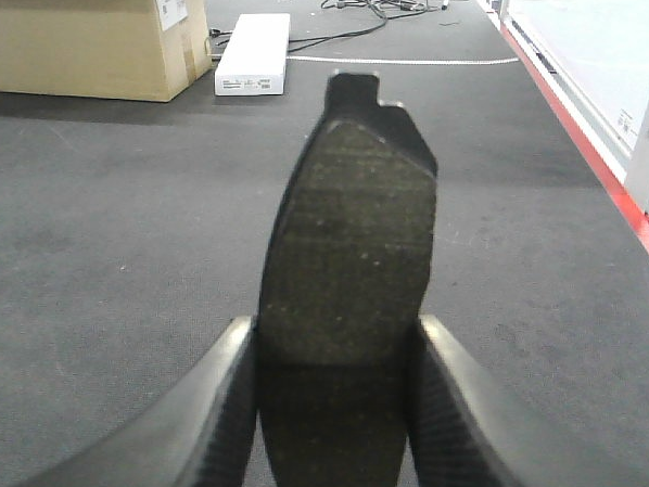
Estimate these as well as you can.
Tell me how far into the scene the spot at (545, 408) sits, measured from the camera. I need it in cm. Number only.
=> 44.8
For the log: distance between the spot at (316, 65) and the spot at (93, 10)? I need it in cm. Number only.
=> 49.3
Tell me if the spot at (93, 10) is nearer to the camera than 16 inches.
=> No
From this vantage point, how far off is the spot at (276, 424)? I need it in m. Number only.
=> 0.132
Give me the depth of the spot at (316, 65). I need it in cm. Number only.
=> 126.6
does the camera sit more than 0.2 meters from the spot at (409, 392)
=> No
